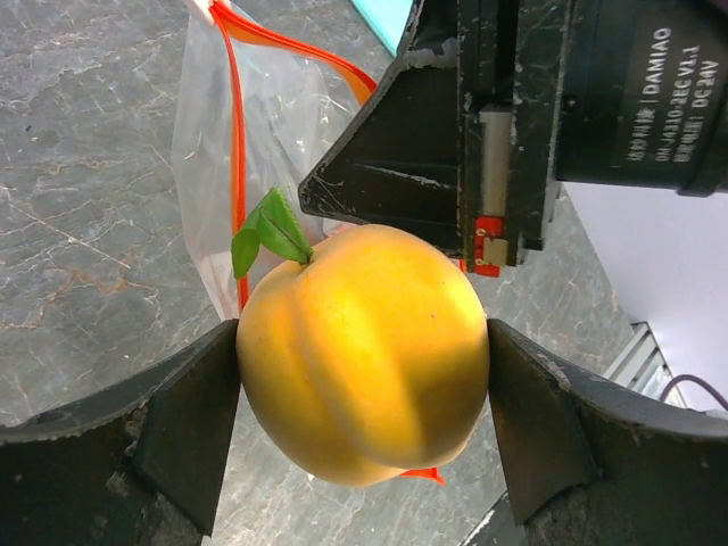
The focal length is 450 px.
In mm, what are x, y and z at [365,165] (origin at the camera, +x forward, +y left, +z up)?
(161, 2, 39)

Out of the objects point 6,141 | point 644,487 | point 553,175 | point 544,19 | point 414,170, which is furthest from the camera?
point 6,141

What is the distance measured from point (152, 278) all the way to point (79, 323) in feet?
0.17

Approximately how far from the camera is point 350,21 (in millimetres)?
492

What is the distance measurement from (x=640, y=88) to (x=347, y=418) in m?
0.10

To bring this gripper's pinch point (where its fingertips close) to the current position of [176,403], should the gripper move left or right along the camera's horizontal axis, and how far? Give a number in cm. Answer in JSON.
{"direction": "left", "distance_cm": 3.9}

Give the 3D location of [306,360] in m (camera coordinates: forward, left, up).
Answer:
(0.112, 0.016, -0.022)

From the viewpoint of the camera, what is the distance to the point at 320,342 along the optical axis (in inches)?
4.29

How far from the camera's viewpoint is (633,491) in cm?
6.6

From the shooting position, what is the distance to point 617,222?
0.67 meters

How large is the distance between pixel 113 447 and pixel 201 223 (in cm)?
26.4

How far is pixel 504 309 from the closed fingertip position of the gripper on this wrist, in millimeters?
383

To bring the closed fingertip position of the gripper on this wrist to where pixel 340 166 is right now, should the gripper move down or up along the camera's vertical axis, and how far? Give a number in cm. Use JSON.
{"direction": "up", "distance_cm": 5.9}

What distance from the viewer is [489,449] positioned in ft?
1.39

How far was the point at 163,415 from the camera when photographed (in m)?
0.09

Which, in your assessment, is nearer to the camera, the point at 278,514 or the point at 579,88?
the point at 579,88

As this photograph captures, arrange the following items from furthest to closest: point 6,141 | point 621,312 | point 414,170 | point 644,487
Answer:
point 621,312 > point 6,141 > point 414,170 > point 644,487

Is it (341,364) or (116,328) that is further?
(116,328)

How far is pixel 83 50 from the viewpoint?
0.31 m

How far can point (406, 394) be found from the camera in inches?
4.27

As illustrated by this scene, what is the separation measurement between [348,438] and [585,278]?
60.5cm

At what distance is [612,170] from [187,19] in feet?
1.25

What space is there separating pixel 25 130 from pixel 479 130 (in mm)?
295

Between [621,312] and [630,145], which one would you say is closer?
[630,145]

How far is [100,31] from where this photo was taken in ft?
1.05

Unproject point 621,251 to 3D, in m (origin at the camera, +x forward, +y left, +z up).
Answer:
(0.678, -0.385, 0.031)

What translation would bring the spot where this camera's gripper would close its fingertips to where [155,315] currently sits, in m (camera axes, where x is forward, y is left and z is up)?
(0.136, 0.137, -0.009)
